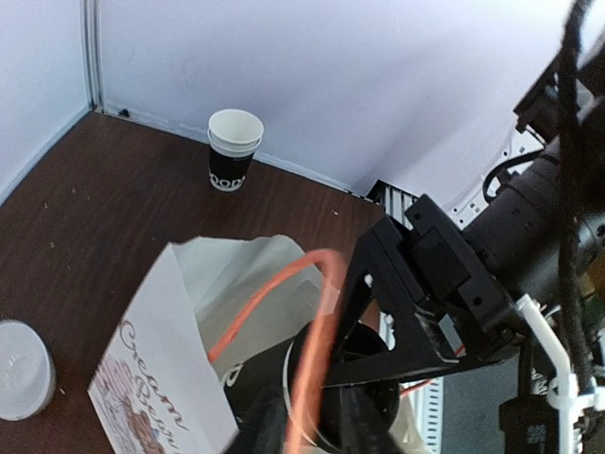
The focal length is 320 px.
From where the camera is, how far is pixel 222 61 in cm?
52.9

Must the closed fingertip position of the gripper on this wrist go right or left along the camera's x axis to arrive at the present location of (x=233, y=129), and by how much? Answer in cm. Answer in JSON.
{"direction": "left", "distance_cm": 12.2}

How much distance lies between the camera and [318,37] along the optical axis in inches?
18.67

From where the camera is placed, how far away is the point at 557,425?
3.13 inches

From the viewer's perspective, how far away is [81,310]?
35.4cm

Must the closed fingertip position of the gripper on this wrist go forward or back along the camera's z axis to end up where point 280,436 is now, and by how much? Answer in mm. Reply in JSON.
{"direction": "back", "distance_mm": 26}

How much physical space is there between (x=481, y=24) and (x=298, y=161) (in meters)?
0.470

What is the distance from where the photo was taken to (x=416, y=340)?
4.14 inches

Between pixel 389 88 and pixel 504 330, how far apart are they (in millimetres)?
519

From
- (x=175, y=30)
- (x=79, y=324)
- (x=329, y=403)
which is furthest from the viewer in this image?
(x=175, y=30)

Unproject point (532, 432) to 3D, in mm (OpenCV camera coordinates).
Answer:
(86, 76, 86)

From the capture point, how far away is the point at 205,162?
578 mm

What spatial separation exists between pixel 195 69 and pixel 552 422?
69.3cm

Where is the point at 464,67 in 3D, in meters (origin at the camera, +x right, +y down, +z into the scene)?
(0.271, -0.298, 0.464)

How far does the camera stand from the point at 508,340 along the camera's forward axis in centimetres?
11.5

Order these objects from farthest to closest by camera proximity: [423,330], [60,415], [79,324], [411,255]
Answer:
[79,324], [60,415], [411,255], [423,330]

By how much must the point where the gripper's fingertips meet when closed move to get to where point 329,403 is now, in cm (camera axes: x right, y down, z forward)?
(0.8, 3.2, 5.4)

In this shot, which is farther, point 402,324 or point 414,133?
point 414,133

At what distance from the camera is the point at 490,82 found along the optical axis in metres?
0.473

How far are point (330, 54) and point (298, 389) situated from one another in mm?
528

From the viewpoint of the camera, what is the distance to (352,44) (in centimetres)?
47.6

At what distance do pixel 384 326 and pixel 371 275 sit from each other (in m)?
0.395

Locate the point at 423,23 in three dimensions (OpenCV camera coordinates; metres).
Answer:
(0.185, -0.349, 0.420)

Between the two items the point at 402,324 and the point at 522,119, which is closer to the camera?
the point at 402,324

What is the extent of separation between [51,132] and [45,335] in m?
0.441

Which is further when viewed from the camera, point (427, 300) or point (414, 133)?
point (414, 133)

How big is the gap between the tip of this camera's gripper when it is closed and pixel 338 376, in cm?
5.0
